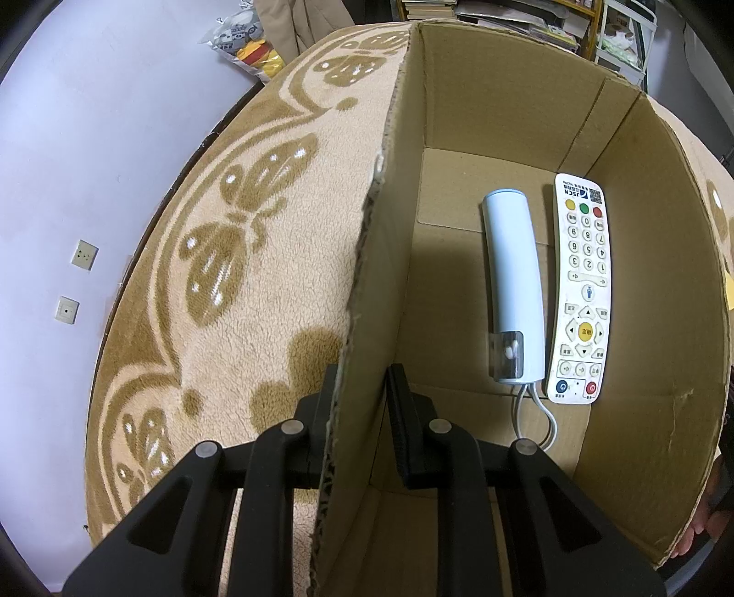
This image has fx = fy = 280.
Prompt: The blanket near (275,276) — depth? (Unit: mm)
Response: about 197 millimetres

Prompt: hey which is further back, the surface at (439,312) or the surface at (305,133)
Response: the surface at (305,133)

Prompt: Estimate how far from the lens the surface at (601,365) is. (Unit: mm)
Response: about 122 millimetres

